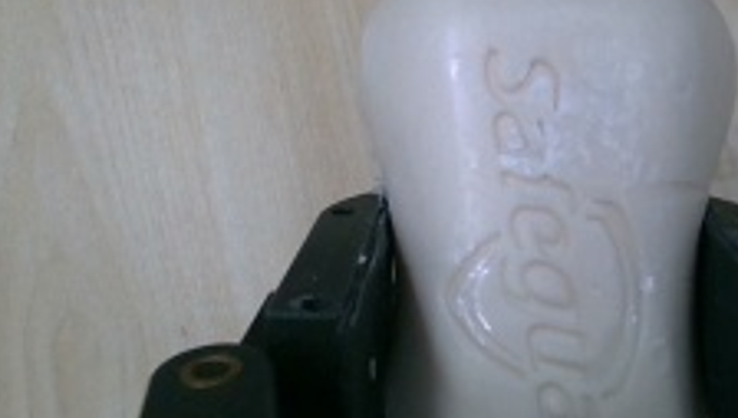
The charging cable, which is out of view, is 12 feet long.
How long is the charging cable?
The charging cable is 12 feet long.
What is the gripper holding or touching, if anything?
A white bar of soap
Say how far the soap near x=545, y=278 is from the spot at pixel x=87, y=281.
12.3 centimeters
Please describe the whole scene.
A pale bar of soap with lettering pressed into it sits between two black gripper fingers. Behind it is a light surface with a wood grain pattern. The left finger is mostly in view, while only part of the right one shows at the edge.
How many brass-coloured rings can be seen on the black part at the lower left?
There is one brass-coloured ring.
